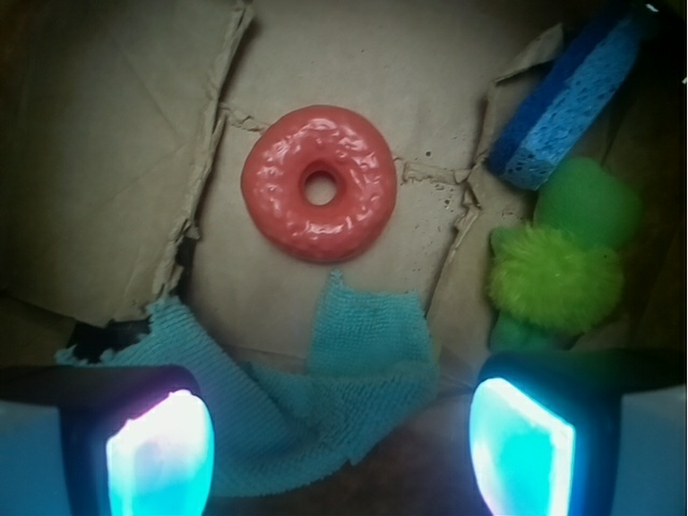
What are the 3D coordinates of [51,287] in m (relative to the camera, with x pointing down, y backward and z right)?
(0.011, -0.146, -0.119)

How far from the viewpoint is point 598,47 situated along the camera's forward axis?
10.6 centimetres

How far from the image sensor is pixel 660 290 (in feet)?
0.375

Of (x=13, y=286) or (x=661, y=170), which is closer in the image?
(x=661, y=170)

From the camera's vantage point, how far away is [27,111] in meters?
0.143

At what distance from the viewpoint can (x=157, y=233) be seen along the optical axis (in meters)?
0.143

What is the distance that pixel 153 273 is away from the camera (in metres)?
0.143

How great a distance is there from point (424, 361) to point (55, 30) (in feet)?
0.701

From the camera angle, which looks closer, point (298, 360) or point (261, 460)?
point (261, 460)

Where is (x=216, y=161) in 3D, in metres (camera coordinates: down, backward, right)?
(-0.042, -0.145, -0.045)

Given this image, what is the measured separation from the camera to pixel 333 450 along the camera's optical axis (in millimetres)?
126

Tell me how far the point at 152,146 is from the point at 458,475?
19.3 cm

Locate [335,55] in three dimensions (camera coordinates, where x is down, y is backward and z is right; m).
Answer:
(-0.084, -0.141, 0.004)

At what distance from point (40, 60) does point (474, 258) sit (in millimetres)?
207

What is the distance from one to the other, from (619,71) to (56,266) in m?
0.229

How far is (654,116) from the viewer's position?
118 millimetres

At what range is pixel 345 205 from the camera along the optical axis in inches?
4.98

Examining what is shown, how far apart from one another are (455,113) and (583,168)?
0.170 ft

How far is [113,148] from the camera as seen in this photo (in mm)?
144

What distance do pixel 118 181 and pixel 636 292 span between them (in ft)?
0.676
